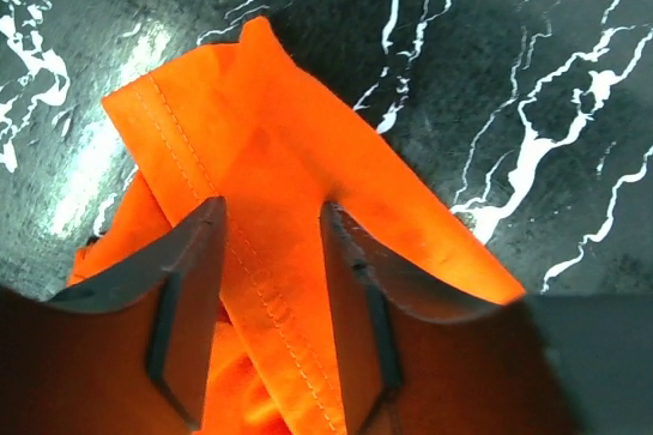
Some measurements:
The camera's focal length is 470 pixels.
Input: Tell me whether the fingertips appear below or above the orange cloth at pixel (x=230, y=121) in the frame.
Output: below
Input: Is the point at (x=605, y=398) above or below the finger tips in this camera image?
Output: below
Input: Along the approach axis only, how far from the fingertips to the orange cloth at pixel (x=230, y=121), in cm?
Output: 1.6 centimetres
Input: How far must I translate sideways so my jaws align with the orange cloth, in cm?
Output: left by 1.3 centimetres
